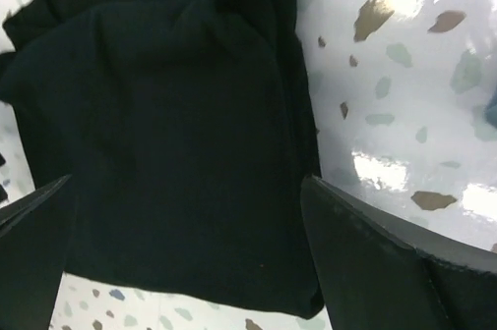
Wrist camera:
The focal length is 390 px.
Query: Along the line the hand is pointing, how far ahead of the fingertips does the black cloth at 155,86 lie?
Result: 9.2 centimetres.
Query: Give the horizontal offset in the image from the fingertips to the black cloth at 155,86.
Result: 2.1 centimetres to the left.
